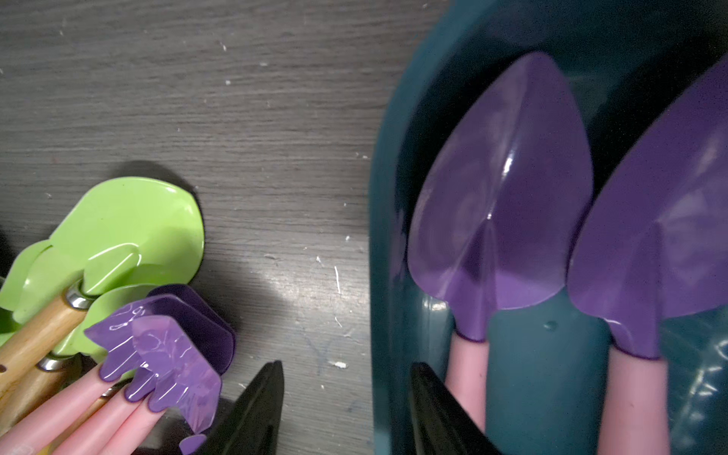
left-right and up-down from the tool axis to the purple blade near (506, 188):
5.5 cm to the right, 5.9 cm up
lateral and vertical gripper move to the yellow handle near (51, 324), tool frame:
20.0 cm to the left, 4.0 cm down
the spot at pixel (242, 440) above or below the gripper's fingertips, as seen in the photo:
below
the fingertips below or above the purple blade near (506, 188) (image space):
below
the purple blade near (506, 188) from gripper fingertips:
8.5 cm
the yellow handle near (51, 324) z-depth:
16.9 cm
